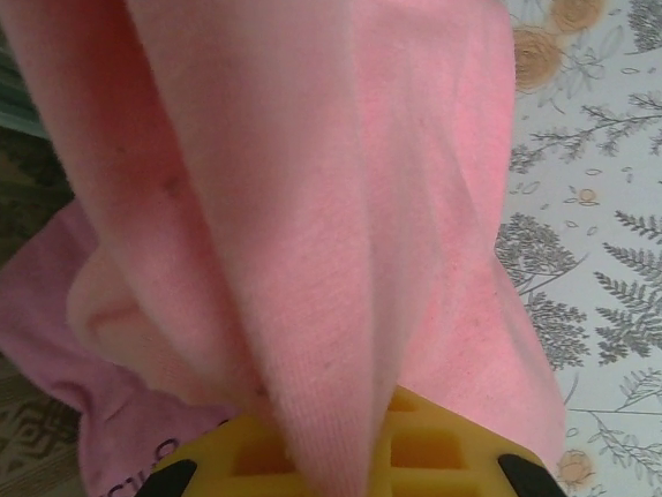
range to pixel (475,114)	0.13 meters
pixel (54,419) distance from viewpoint	0.27 meters
distance from pixel (0,396) to pixel (54,419)	0.03 meters
